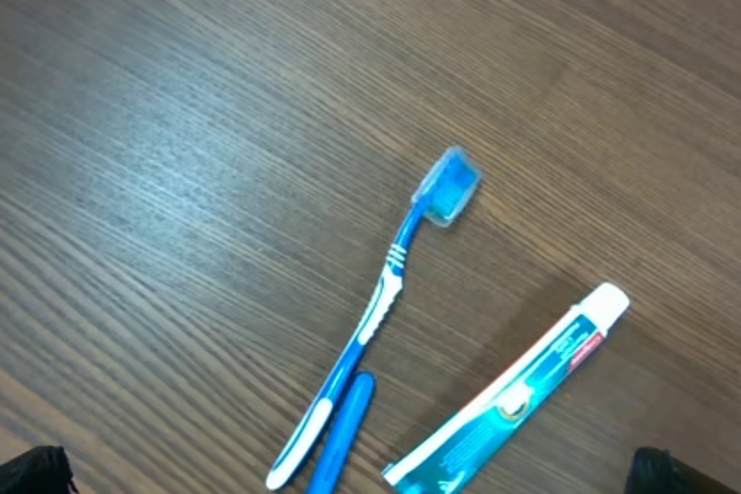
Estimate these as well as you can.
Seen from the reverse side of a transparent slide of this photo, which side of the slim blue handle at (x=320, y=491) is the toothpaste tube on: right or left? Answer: left
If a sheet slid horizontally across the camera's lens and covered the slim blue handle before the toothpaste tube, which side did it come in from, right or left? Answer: left
